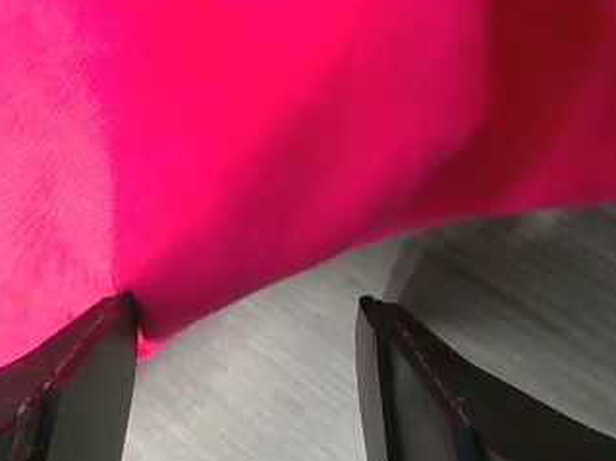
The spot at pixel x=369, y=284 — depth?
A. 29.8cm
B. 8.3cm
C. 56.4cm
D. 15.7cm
D. 15.7cm
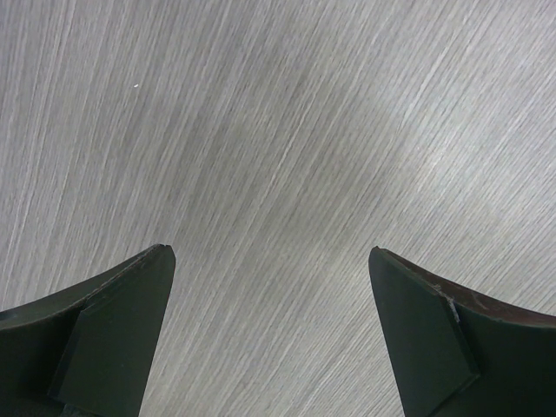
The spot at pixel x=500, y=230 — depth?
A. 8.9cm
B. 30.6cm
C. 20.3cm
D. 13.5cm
C. 20.3cm
